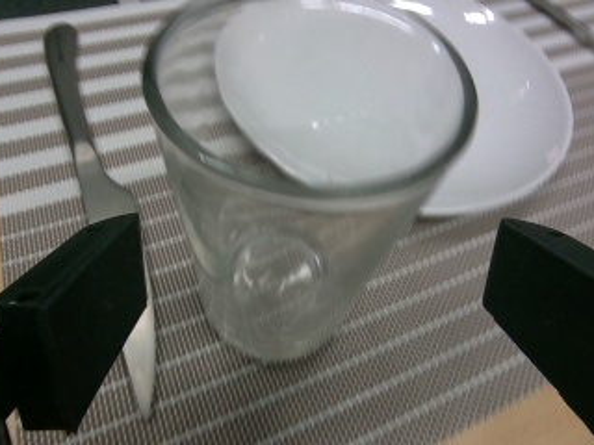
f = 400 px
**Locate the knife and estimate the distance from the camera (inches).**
(84, 158), 7.4 inches

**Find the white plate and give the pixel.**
(516, 112)

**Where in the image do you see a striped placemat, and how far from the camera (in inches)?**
(405, 369), 6.3 inches

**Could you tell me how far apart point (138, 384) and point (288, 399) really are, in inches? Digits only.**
2.2

